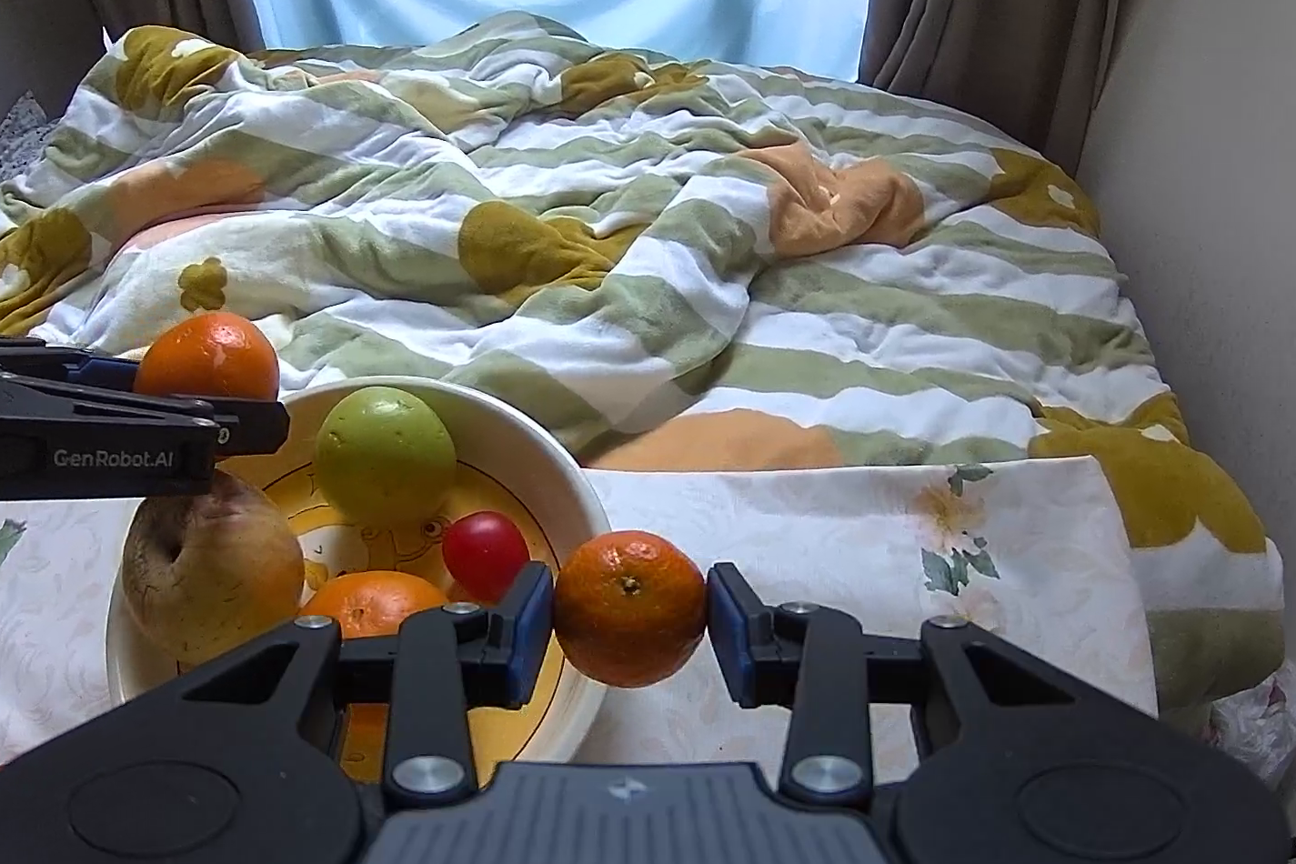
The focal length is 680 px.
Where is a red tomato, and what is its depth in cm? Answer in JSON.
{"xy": [487, 549], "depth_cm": 22.6}
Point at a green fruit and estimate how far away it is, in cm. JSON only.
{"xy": [380, 451], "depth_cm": 22.9}
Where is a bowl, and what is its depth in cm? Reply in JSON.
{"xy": [517, 471], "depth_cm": 25.7}
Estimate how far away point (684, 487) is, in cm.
29.7
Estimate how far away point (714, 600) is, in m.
0.127
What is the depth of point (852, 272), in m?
0.672
